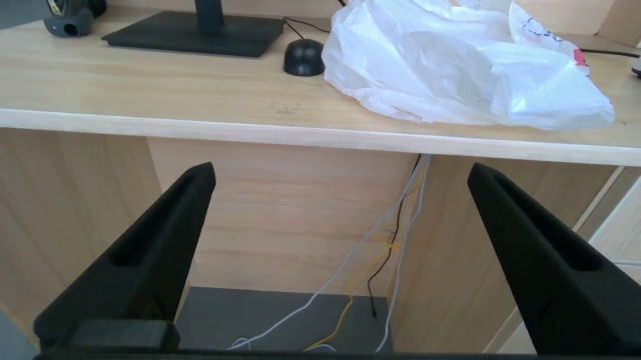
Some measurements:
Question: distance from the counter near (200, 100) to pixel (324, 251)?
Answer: 776 mm

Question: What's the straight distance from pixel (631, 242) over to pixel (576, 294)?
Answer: 438 mm

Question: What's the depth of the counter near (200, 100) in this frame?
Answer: 343 mm

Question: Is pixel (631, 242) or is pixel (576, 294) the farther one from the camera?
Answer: Pixel (631, 242)

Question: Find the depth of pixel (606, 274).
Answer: 78 mm

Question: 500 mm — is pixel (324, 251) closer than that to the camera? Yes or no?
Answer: No

